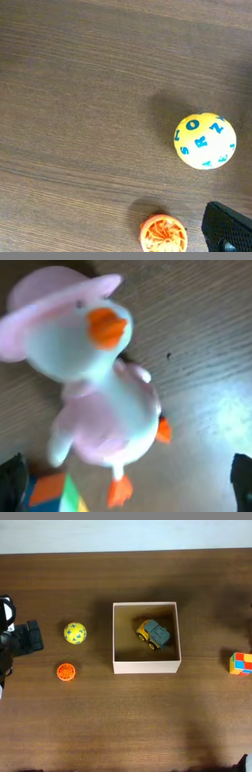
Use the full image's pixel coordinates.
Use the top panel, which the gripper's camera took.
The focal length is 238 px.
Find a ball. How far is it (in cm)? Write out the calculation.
Position in the image: (205, 141)
Edges: (205, 112), (205, 169)
Apparent size = 169 - 112 = 57 px
Real size ≈ 6.3 cm
Distance = focal length * real size / apparent size = 238 * 6.3 / 57 = 26.3 cm
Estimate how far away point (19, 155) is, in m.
0.313
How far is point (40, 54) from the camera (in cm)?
34.3
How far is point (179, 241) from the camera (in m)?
0.262
